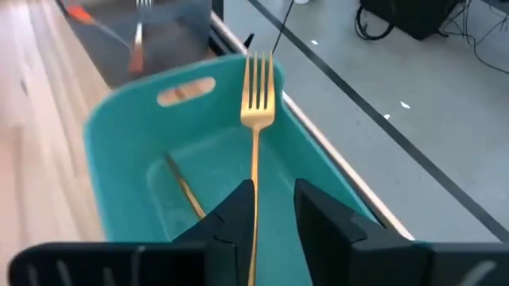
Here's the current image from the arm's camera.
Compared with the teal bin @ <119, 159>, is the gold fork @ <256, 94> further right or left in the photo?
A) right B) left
A)
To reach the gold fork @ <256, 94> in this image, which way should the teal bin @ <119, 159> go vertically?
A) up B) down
A)
